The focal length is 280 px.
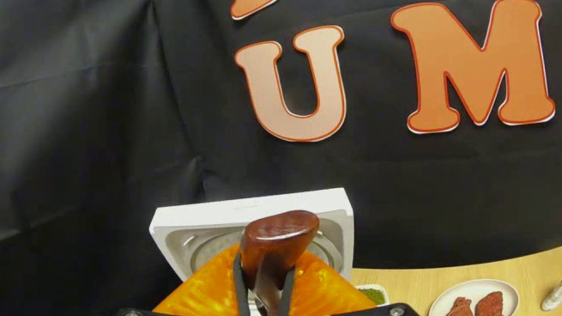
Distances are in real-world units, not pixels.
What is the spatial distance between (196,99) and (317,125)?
422 millimetres

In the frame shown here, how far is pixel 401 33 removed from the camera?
1.638 ft

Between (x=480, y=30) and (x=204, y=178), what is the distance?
0.94 meters

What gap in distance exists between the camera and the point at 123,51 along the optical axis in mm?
704

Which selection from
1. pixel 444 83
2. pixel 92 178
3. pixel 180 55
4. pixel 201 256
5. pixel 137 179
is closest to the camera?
pixel 201 256

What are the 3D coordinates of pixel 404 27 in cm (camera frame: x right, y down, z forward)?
(27.5, -30.4, 48.9)

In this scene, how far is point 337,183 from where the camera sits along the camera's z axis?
0.71 metres

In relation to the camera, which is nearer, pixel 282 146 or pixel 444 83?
pixel 444 83

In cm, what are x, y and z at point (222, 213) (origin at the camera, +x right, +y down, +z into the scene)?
(-6.1, 6.8, 28.6)

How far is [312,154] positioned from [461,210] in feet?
1.41

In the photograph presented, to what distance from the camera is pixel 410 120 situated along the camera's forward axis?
1.847ft

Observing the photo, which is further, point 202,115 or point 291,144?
point 202,115

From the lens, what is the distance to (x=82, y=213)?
22.25 inches

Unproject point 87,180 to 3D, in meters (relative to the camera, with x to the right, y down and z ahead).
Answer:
(-0.497, 0.087, 0.591)

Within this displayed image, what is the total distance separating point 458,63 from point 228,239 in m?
0.56

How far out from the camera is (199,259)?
0.31m

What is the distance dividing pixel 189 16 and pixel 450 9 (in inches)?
30.88

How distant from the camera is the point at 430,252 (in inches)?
25.37

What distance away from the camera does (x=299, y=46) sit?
61.9cm

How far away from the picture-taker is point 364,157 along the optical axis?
655 mm

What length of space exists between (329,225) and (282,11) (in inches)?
23.63

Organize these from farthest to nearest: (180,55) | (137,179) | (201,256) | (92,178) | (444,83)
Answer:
(180,55), (137,179), (92,178), (444,83), (201,256)

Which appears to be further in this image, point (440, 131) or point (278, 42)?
point (278, 42)
